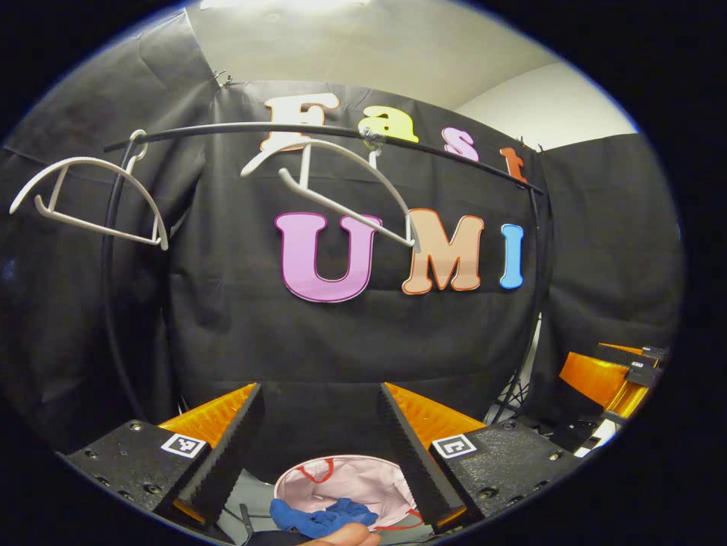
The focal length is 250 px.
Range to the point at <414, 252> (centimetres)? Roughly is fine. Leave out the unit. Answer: 70
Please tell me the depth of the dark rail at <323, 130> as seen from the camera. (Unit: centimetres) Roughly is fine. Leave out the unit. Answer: 28
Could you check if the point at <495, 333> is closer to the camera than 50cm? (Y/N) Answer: N
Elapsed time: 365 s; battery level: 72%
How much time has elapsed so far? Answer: The elapsed time is 365 seconds.
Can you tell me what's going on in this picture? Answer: A wide-angle view past two gripper jaws shows white hangers on a dark rail, colourful letters on a black backdrop, and a pink container with blue fabric in it.
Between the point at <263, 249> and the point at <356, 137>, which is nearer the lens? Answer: point at <356, 137>
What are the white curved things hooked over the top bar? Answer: Clothes hangers
